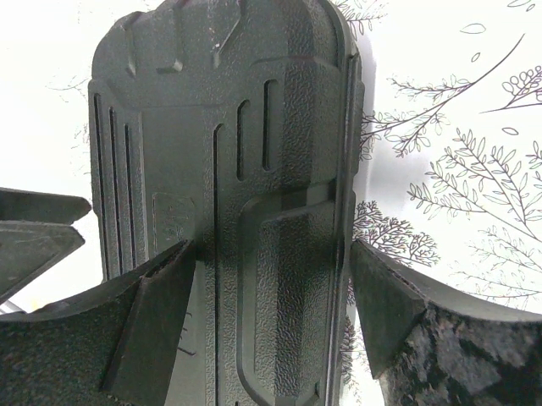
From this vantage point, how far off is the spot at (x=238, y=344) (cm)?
Around 13.9 cm
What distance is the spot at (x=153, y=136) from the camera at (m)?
Around 0.154 m
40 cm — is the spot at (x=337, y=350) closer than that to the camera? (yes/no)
Yes
